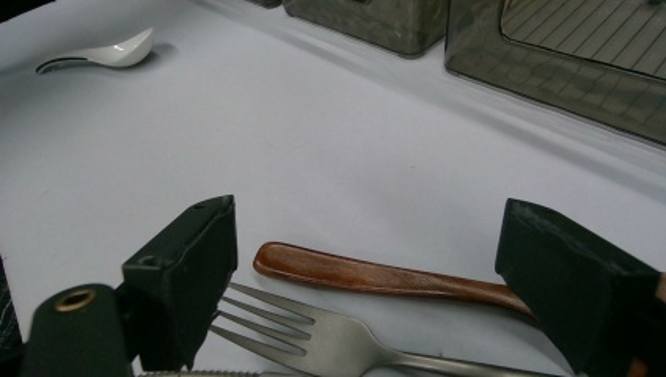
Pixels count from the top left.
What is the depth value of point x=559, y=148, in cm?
Roughly 16.5 cm.

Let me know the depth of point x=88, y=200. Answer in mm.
About 205 mm from the camera.

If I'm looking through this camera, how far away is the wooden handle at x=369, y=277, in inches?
5.4 in.

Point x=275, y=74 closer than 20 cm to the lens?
Nope

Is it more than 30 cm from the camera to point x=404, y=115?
Nope

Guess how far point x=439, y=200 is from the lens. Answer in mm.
160 mm.

